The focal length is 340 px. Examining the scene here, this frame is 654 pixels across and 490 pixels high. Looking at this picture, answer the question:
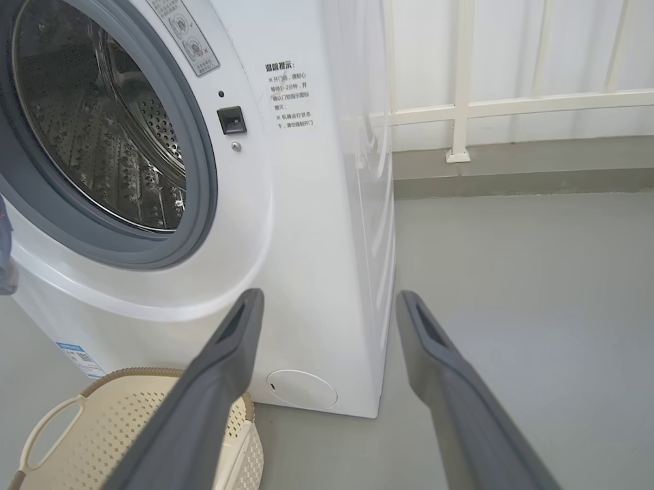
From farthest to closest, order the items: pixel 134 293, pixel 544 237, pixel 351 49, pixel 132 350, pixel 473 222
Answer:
pixel 473 222 → pixel 544 237 → pixel 132 350 → pixel 134 293 → pixel 351 49

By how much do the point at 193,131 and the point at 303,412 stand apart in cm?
46.0

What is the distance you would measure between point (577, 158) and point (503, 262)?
0.459 meters

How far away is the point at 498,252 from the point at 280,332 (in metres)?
0.596

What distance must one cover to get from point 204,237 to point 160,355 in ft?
0.863

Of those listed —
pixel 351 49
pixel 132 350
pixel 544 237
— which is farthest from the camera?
pixel 544 237

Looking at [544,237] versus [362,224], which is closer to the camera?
[362,224]

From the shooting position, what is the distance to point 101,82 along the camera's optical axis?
64.1 centimetres

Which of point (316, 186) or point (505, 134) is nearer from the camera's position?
point (316, 186)

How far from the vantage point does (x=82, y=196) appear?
1.610ft

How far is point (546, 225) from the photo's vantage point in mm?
841

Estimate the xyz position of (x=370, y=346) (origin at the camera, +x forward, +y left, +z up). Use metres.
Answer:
(0.421, -0.054, -0.128)

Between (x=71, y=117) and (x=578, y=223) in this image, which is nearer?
(x=71, y=117)

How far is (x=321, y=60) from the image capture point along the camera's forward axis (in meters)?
0.229

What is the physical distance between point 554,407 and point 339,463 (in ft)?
1.070

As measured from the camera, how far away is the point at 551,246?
771 mm

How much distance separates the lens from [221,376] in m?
0.068

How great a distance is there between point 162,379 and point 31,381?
450mm

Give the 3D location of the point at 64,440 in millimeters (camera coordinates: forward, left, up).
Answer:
(444, 370, -277)

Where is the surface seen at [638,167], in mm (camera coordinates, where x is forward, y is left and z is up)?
(851, -809, 201)

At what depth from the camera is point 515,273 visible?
727mm

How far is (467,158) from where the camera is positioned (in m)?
1.046

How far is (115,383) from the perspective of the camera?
1.632 feet
